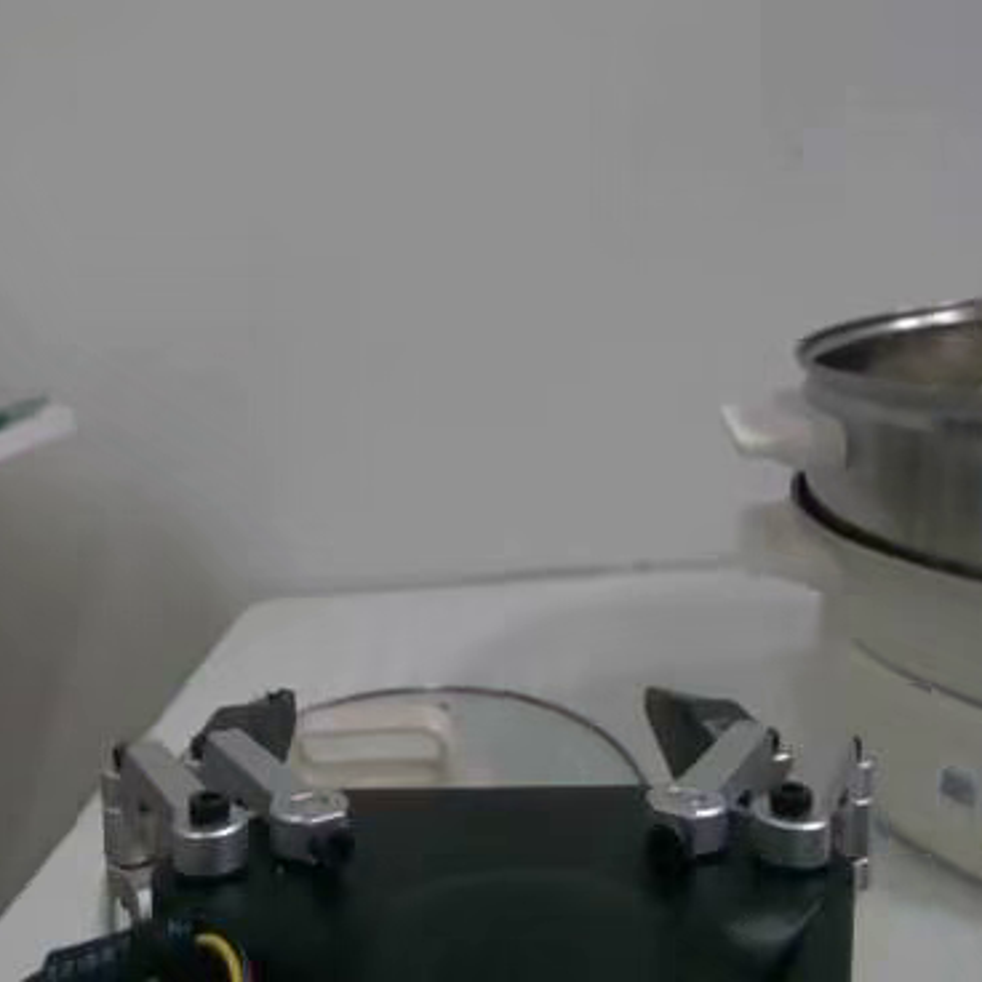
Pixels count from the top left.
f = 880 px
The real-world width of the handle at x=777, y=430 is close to 49 millimeters.
